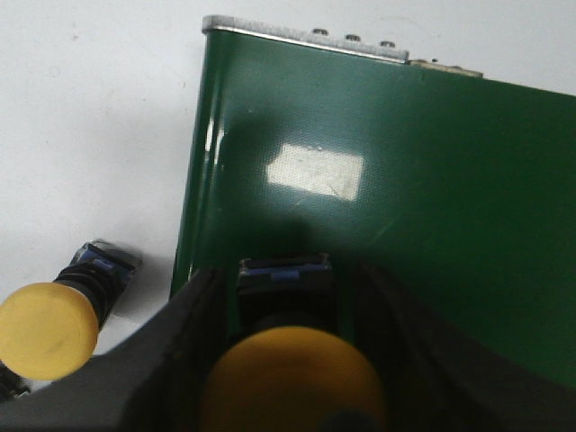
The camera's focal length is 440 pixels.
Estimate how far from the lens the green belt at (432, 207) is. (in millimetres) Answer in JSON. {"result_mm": 183}
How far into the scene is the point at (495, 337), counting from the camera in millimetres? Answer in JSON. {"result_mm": 190}
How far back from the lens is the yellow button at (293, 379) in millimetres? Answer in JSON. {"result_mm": 91}
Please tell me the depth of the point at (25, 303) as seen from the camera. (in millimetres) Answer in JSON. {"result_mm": 168}
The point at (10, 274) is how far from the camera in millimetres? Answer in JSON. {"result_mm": 239}
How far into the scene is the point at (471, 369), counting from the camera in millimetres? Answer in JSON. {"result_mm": 72}
